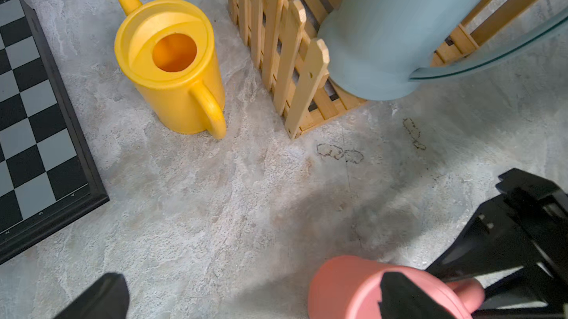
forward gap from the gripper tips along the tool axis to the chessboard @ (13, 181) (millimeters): 177
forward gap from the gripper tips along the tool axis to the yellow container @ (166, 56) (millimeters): 210
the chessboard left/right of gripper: left
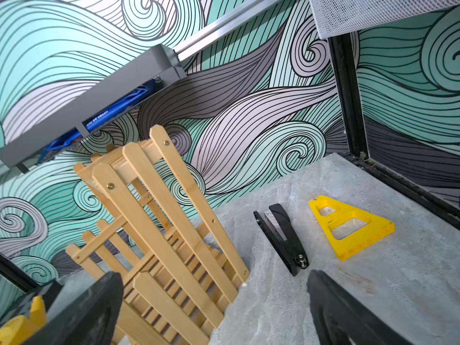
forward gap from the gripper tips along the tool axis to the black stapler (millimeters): 235
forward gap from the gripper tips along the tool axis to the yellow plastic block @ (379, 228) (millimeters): 166
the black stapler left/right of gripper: right
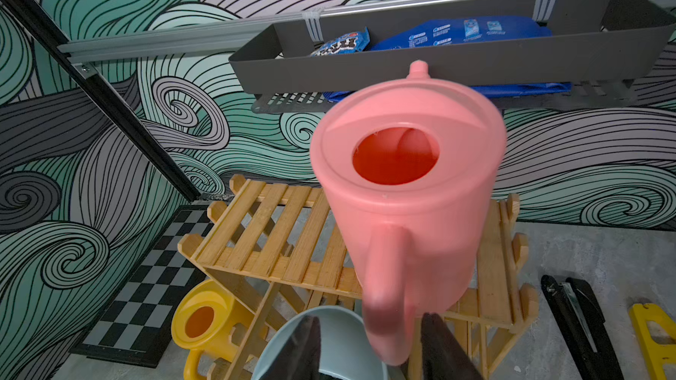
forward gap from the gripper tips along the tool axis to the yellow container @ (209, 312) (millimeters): 202
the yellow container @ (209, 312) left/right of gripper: left
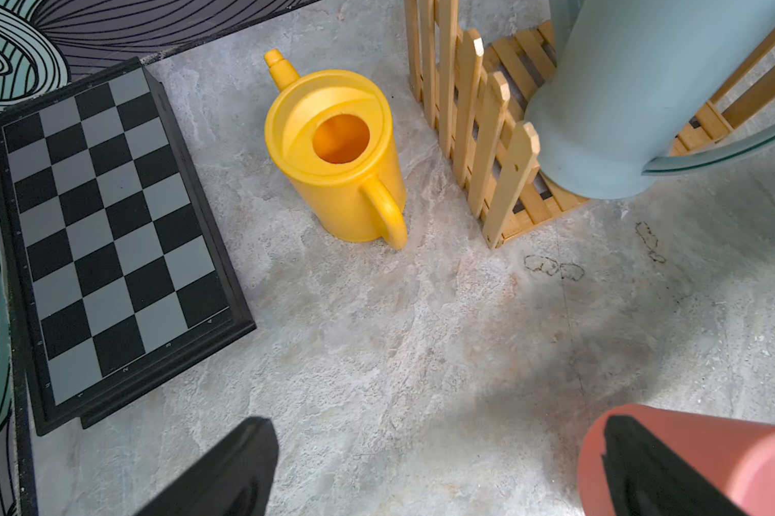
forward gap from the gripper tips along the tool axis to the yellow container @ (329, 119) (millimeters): 206
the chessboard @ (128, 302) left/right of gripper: left
